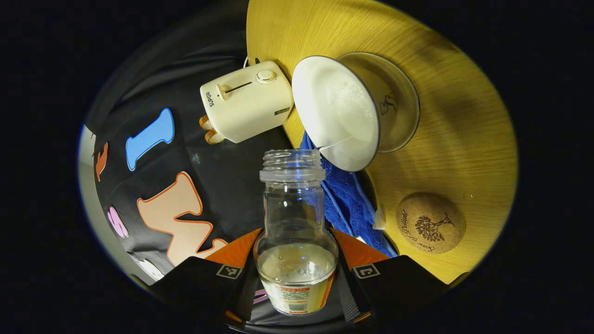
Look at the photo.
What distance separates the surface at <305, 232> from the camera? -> Roughly 0.086m.
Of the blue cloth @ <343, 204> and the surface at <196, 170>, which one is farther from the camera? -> The surface at <196, 170>.
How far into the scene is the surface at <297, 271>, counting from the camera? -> Roughly 0.070m.
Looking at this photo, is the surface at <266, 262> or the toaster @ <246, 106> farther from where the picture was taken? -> The toaster @ <246, 106>.
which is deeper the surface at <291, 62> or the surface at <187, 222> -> The surface at <187, 222>.
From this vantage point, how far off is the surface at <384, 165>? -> Roughly 0.153m.
